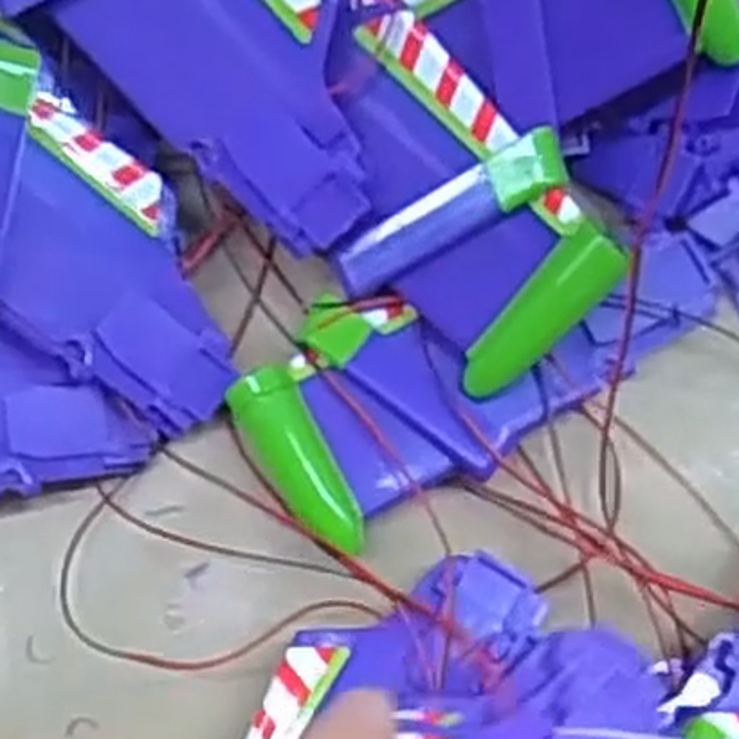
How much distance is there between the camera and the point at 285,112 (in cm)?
23.1

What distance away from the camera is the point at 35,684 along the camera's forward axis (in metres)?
0.237

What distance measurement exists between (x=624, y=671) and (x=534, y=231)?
0.256ft

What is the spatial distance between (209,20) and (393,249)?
0.168 feet

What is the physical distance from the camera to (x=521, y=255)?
232 mm

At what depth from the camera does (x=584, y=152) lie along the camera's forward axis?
0.833 ft

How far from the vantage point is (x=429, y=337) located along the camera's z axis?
0.789ft

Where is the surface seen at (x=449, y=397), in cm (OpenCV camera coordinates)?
(1.5, 0.5, 23.9)

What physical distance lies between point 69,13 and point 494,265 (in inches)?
3.44

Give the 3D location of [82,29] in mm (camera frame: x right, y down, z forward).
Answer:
(-51, -60, 231)

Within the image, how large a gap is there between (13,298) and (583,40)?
0.361 ft

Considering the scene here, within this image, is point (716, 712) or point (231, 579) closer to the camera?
point (716, 712)

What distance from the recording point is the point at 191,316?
24.0 centimetres

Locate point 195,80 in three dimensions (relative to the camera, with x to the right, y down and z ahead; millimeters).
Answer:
(-31, -51, 231)

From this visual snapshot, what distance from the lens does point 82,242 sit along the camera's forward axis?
9.02 inches

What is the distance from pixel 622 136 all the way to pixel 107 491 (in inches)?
4.68

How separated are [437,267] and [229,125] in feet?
0.148

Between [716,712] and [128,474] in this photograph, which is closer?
[716,712]

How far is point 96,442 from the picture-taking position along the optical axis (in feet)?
0.778

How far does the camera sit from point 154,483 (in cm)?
24.4
